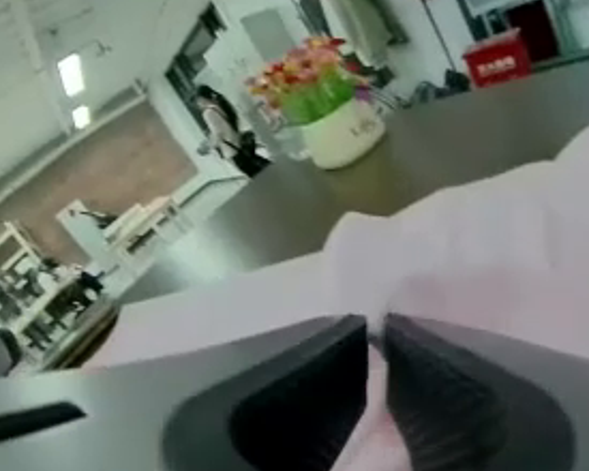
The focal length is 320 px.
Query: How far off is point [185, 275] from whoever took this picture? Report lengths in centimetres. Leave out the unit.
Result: 50.1
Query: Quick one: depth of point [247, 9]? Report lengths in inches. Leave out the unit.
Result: 112.8
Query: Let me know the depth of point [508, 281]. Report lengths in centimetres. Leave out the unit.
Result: 15.2
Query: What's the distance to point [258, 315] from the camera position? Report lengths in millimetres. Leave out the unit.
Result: 294
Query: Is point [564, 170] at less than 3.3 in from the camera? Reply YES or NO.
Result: NO
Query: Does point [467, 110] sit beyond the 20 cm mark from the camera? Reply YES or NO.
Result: YES
